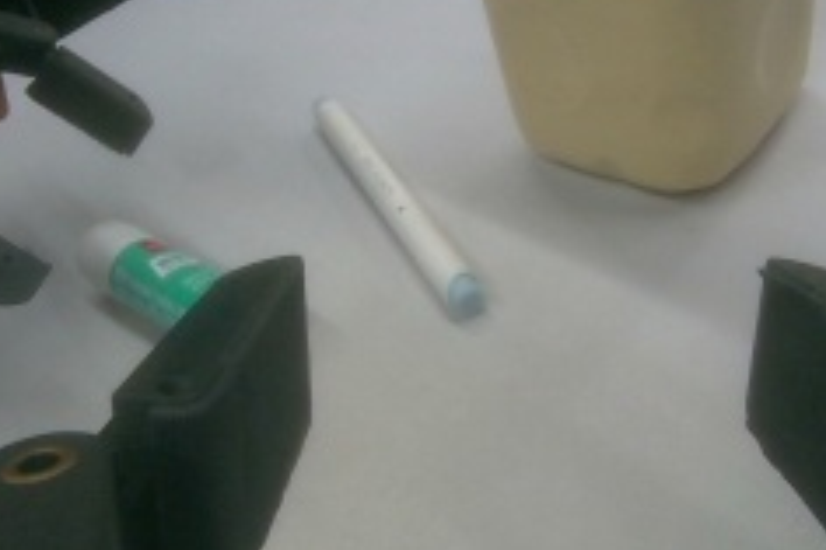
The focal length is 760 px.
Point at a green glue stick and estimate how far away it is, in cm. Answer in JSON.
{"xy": [148, 275], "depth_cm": 25.1}
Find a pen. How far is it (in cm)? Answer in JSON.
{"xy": [453, 282], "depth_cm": 23.3}
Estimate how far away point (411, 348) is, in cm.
23.3
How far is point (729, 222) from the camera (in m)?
0.236
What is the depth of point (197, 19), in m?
0.454
